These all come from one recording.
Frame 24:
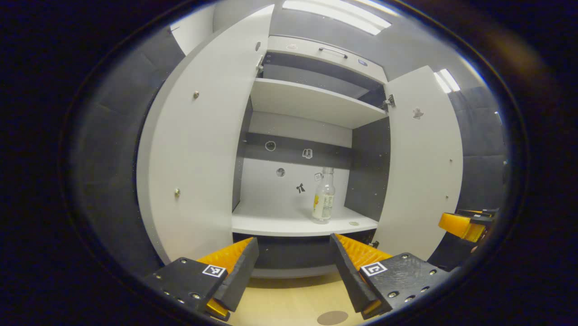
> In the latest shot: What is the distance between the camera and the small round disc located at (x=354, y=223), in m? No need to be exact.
0.45m
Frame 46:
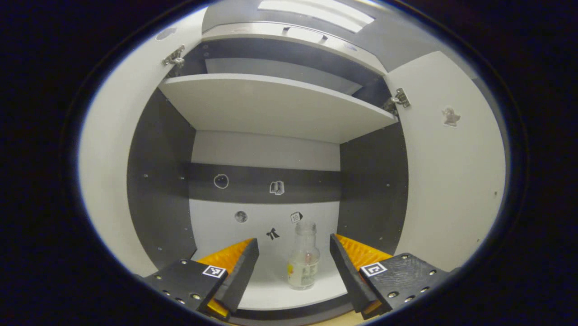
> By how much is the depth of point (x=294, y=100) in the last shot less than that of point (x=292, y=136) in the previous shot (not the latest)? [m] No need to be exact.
0.39m
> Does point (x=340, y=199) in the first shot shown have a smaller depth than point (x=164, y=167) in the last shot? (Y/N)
N
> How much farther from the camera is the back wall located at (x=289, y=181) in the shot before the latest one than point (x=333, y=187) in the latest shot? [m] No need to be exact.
0.16m
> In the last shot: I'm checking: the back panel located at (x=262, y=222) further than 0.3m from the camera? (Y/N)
Y
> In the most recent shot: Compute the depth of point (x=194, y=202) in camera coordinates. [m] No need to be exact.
0.36m
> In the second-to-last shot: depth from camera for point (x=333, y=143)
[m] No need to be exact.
0.65m
